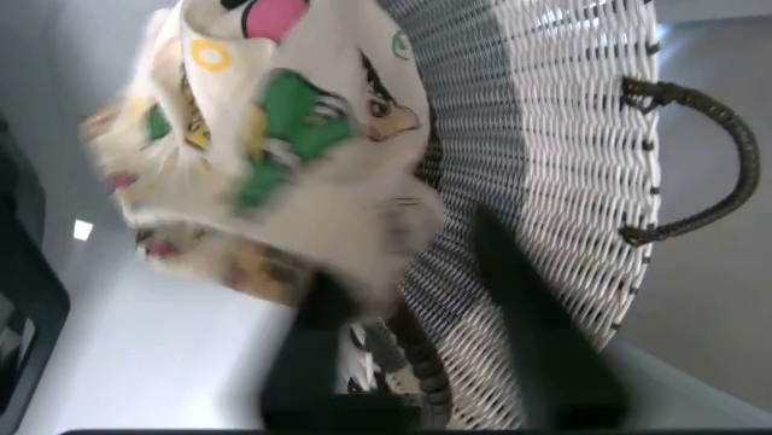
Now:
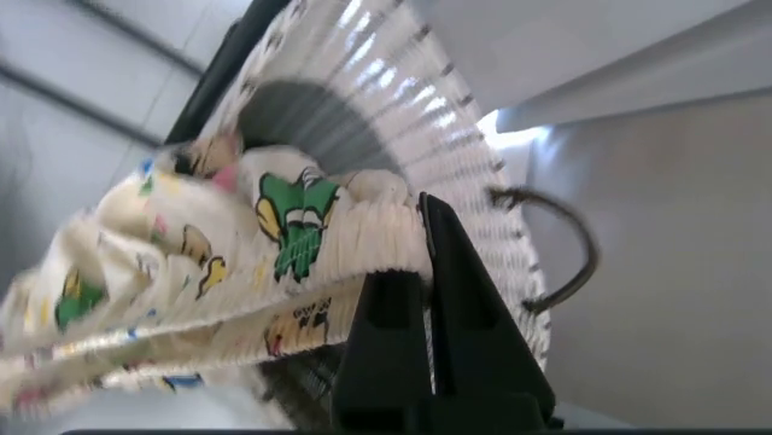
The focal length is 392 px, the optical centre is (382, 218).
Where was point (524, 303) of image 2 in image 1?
[622, 232]
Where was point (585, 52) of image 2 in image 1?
out of view
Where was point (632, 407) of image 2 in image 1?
[677, 347]
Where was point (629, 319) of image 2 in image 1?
[702, 260]
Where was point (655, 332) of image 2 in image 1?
[730, 279]
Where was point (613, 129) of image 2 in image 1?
[758, 33]
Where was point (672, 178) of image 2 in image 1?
out of view
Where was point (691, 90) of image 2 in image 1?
out of view
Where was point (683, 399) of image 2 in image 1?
[740, 350]
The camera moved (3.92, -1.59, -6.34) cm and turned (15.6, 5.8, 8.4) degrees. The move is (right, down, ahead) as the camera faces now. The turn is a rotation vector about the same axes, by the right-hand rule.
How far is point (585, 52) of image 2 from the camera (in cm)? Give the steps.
In image 1: out of view, so can't triangulate
Depth by eye ≈ 70.1 cm
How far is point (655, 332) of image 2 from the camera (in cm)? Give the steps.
In image 1: (730, 279)
Lens distortion: too large to triangulate
Depth by eye ≈ 84.0 cm
